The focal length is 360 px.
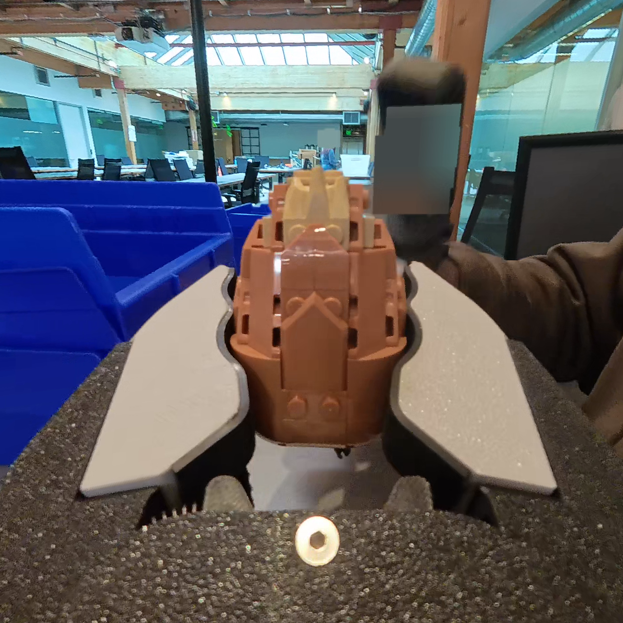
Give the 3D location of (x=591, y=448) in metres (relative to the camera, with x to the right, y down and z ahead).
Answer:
(0.050, 0.024, 0.065)

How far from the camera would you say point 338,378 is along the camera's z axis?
9.0 cm

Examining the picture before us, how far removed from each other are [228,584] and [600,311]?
0.419 m

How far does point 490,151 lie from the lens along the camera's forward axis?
162.87 inches

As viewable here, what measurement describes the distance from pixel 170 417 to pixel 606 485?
7.8 cm

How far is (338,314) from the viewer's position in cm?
8.7

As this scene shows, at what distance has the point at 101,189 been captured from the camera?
14.82 inches

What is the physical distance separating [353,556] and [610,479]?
0.046m

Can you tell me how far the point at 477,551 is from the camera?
0.050 meters

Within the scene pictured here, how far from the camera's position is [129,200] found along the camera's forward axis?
0.378 meters

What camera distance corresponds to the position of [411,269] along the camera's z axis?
11.8 cm

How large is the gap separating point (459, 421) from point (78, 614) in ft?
0.209

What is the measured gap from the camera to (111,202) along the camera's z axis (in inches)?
14.98

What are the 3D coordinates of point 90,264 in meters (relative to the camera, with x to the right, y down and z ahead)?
(-0.111, -0.025, 0.185)

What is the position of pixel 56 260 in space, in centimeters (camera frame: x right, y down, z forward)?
(-12.8, -2.6, 18.5)

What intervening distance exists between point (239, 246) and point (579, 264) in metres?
0.633

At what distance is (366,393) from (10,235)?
192 mm

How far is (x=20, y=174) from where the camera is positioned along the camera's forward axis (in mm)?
2699
